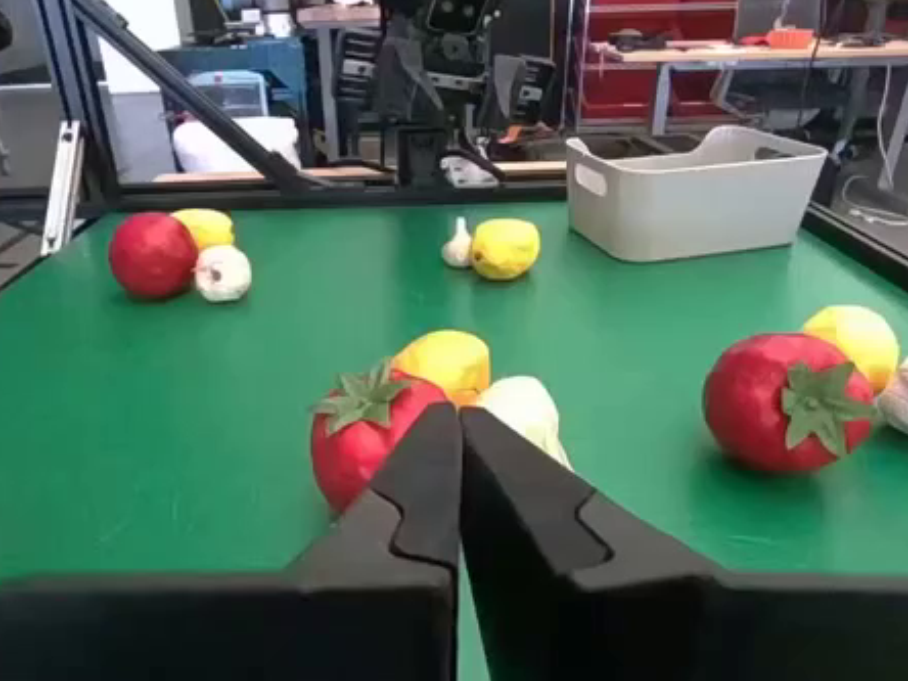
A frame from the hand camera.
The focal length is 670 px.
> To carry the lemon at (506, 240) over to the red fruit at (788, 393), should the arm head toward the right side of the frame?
Yes
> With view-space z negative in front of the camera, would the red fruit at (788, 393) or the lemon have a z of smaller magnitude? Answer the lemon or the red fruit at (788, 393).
The red fruit
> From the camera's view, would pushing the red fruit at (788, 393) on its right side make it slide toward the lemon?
Yes
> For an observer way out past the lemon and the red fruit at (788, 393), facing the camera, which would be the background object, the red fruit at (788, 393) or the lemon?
The red fruit
